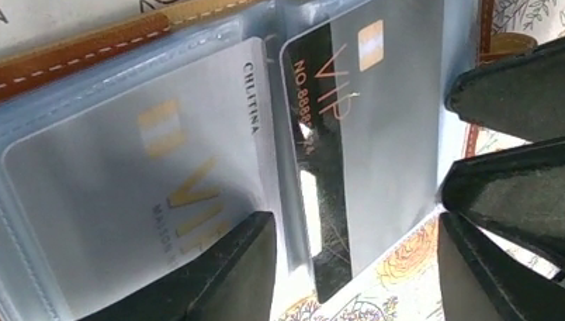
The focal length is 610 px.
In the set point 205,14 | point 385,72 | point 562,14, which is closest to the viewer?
point 205,14

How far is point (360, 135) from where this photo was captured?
15.6 centimetres

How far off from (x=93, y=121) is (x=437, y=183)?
0.386 ft

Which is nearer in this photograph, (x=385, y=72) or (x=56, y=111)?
(x=56, y=111)

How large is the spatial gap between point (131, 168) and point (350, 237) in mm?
75

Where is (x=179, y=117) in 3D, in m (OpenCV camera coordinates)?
(-0.020, -0.008, 0.122)

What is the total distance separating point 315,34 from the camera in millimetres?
131

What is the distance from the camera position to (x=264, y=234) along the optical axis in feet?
0.422

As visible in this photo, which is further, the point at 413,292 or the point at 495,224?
the point at 413,292

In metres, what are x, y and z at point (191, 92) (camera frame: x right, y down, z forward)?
(-0.017, -0.013, 0.121)

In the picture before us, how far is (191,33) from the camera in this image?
0.389 ft

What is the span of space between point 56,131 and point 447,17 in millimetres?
103

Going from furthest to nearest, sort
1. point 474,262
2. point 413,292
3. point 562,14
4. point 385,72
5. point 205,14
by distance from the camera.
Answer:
point 413,292, point 562,14, point 385,72, point 205,14, point 474,262

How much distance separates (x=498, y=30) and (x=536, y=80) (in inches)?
1.48

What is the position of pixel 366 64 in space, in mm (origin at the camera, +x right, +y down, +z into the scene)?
(21, -23, 146)

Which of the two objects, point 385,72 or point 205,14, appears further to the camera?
point 385,72

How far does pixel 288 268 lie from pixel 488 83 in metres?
0.076

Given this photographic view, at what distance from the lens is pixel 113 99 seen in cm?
11.2

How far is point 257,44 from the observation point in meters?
0.126

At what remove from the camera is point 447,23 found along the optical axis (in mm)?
160

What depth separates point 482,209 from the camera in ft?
0.455

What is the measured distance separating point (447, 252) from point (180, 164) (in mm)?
57

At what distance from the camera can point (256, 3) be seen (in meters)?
0.126
